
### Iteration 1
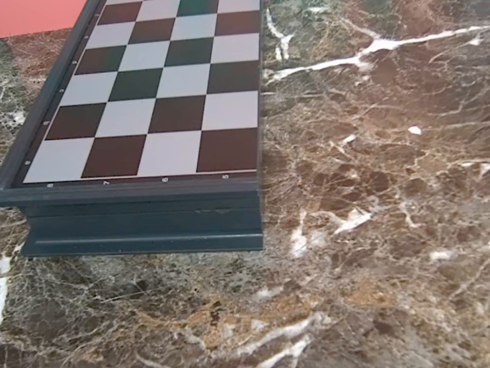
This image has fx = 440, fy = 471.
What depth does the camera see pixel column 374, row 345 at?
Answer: The camera is 17.5 cm from pixel column 374, row 345.
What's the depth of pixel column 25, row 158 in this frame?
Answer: 21.7 cm, roughly.
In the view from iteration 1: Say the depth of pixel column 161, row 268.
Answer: It's roughly 21.1 cm from the lens.

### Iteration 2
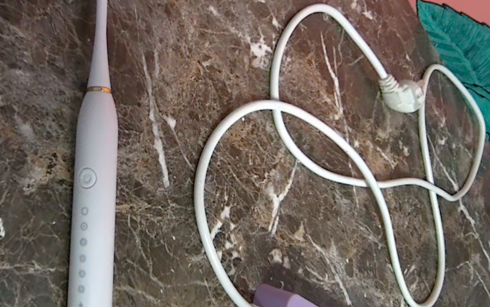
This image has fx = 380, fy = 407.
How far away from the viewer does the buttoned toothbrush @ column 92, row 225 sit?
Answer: It's roughly 19.1 cm from the lens.
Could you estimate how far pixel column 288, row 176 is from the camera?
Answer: Roughly 34.9 cm from the viewpoint.
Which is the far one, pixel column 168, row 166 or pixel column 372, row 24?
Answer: Pixel column 372, row 24 is the more distant one.
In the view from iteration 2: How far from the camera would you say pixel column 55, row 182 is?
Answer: About 19.7 cm.
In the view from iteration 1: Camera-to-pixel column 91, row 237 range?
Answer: Pixel column 91, row 237 sits about 21.4 cm away.
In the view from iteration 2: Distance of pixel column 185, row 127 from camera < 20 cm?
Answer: no
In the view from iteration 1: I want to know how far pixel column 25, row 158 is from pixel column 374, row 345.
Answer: I'd say 18.0 cm.
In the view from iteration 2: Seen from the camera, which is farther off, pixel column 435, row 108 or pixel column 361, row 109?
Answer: Pixel column 435, row 108 is more distant.
